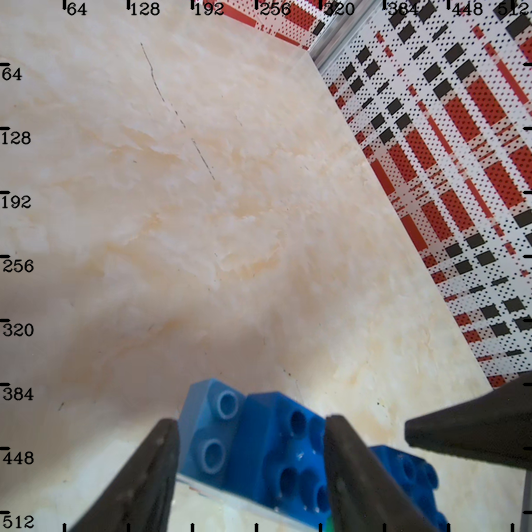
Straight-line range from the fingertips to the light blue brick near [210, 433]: two centimetres.
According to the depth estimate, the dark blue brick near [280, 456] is ten centimetres from the camera.
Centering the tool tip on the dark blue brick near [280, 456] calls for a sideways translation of one centimetre right.
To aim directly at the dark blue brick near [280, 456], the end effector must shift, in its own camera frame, down.
